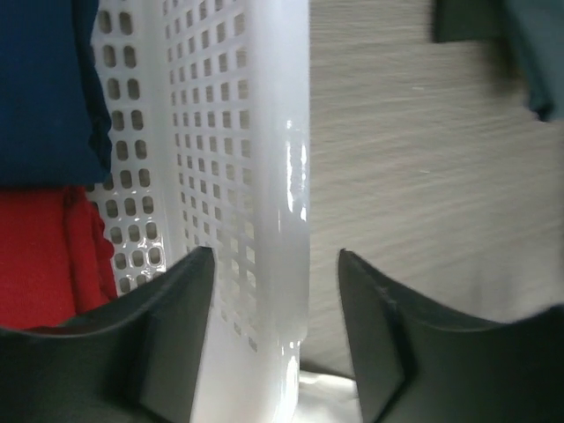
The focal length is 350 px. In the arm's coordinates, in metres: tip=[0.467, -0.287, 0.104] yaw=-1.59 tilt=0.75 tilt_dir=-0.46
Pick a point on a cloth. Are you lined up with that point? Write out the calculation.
Cloth: at (55, 253)
Where the gripper would land if it went straight down: (228, 216)
Error right in the picture: about -0.087 m
Error up in the picture: about 0.002 m
Picture right, in the arm's axes = (cos(yaw), sin(yaw)) = (cos(-1.59), sin(-1.59)) = (-0.019, -1.000)
Picture up, in the arm's axes = (-sin(yaw), cos(yaw)) = (1.000, -0.019)
Move = error right * picture right + error up * picture up = -0.087 * (-0.019, -1.000) + 0.002 * (1.000, -0.019) = (0.004, 0.087) m
Target = tip + move = (0.467, -0.287) + (0.004, 0.087) = (0.471, -0.200) m
Length of the move = sqrt(0.004^2 + 0.087^2) = 0.087 m
Lined up (within 0.02 m)? 0.087 >= 0.02, so no
